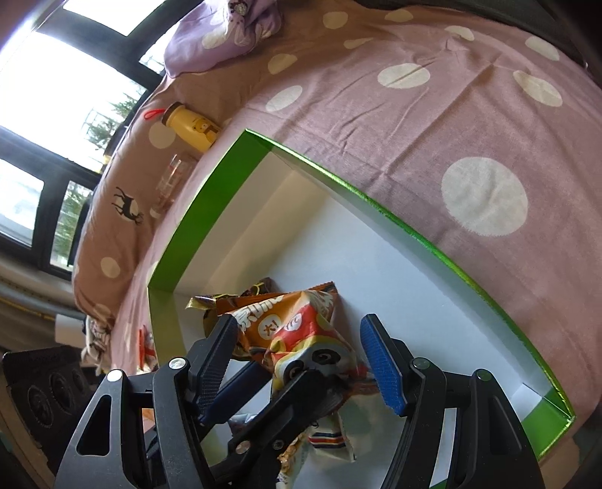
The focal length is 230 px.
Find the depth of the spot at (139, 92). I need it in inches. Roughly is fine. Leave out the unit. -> 28
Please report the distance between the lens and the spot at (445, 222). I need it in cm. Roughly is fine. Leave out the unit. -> 13
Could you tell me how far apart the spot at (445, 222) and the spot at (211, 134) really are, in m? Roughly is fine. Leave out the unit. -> 0.44
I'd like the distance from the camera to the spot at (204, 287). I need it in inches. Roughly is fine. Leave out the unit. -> 10
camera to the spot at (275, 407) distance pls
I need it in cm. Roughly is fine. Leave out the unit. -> 8
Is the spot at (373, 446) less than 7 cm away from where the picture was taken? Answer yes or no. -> no
